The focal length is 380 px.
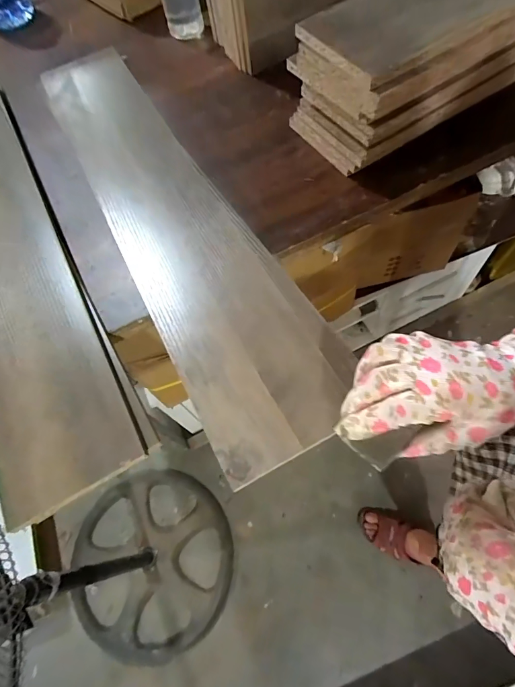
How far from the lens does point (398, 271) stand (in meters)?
0.88

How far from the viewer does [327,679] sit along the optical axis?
2.927 feet

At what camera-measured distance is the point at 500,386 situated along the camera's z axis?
0.849 feet

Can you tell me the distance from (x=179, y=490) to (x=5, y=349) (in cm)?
83.2

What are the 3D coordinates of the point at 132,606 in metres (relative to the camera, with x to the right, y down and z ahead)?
(-0.332, 0.697, 1.001)

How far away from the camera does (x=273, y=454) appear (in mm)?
342

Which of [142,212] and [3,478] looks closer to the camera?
[3,478]

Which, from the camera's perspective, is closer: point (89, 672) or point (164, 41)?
point (164, 41)

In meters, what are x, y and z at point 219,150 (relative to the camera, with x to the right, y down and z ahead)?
(-0.055, -0.278, 0.544)

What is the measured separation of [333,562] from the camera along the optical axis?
104.2 centimetres

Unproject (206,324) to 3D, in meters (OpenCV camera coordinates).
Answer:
(-0.054, -0.020, 0.404)

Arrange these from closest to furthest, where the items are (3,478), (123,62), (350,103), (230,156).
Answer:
1. (3,478)
2. (350,103)
3. (230,156)
4. (123,62)

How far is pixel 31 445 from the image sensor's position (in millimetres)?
374

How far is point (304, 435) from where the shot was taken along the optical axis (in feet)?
1.12

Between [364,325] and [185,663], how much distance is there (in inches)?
41.30

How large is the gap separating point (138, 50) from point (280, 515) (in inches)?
44.52

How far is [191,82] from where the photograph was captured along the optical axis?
0.63 metres

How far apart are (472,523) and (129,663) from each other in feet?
3.47

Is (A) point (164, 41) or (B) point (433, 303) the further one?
(B) point (433, 303)

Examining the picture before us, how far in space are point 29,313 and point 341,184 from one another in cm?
41.5

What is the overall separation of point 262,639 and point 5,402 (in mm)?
922

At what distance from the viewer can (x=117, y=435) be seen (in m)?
0.36

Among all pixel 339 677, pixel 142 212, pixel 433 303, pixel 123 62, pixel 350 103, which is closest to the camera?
pixel 350 103
